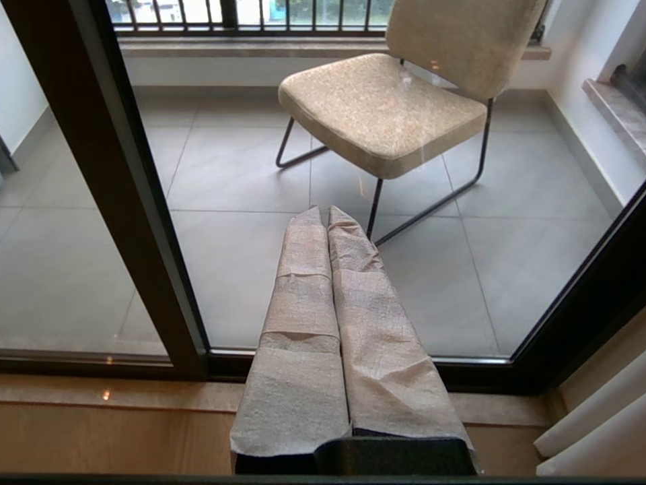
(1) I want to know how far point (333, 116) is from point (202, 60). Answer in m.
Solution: About 0.96 meters
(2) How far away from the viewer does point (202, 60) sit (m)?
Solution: About 2.03 meters
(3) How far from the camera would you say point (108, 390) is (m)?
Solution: About 1.20 meters
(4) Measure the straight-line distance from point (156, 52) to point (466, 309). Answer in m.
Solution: About 1.75 meters
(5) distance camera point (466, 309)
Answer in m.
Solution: About 1.40 meters
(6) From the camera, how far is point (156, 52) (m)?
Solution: About 2.01 meters
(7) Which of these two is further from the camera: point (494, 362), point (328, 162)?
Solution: Point (328, 162)
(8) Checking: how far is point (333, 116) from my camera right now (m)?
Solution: About 1.43 meters
